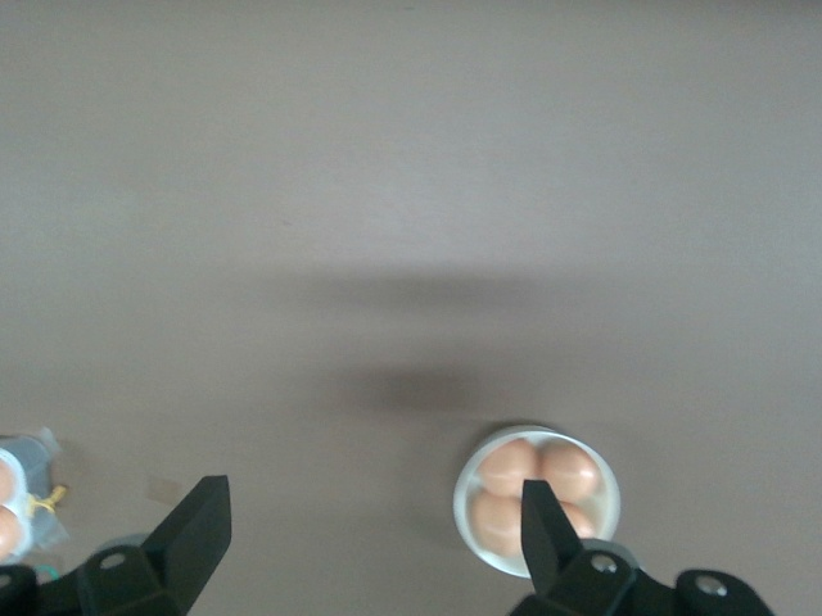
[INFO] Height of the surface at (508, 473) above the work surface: 51 mm
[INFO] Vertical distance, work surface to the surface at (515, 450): 44 mm
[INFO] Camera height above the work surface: 403 mm
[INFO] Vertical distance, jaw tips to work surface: 248 mm
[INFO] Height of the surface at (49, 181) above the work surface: 0 mm
